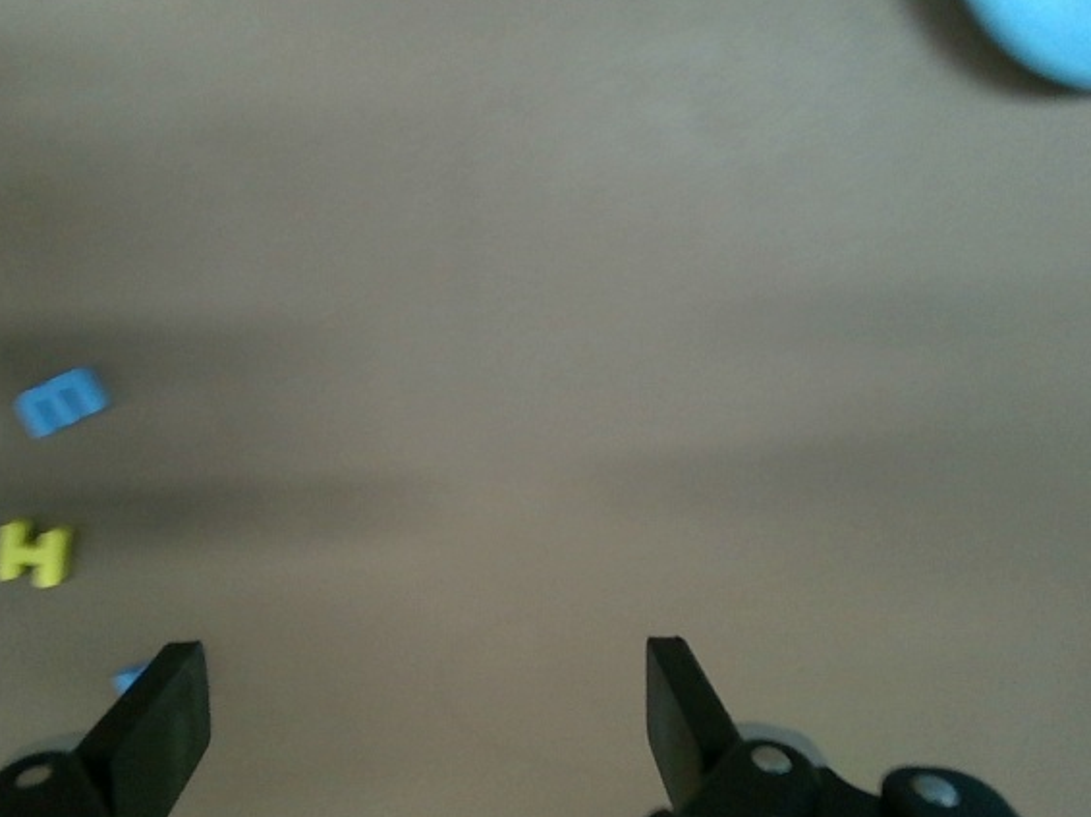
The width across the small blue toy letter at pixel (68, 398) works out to 2.4 centimeters.
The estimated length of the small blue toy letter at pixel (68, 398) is 4.4 centimeters.
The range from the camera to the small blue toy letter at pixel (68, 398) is 36.5 centimeters.
